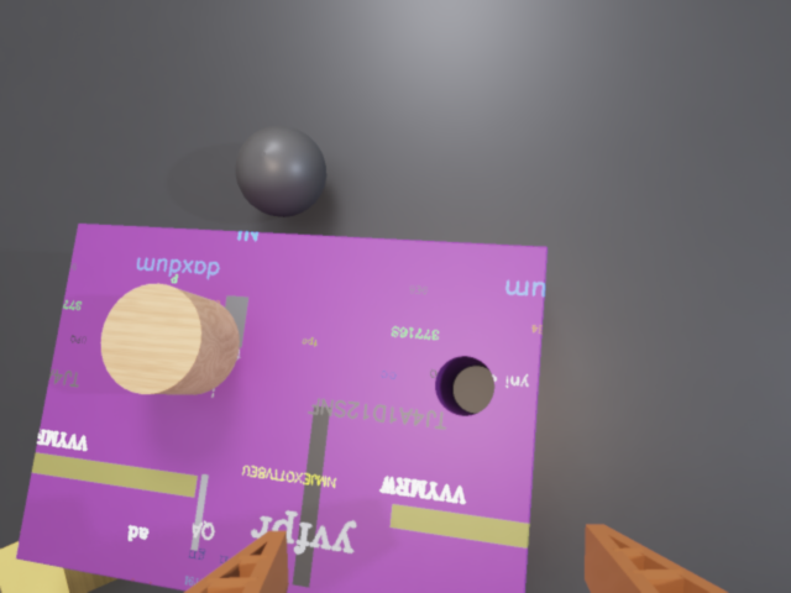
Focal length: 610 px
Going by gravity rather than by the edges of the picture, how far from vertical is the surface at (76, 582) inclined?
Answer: 0°
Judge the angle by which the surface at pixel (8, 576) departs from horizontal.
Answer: 0°
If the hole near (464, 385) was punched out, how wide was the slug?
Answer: 2.1 centimetres
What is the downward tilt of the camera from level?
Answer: 75°
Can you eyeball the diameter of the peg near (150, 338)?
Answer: 3.8 centimetres
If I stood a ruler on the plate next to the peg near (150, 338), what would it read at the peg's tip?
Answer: 2.9 centimetres
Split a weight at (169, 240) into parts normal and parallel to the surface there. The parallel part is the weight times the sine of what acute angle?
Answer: 0°
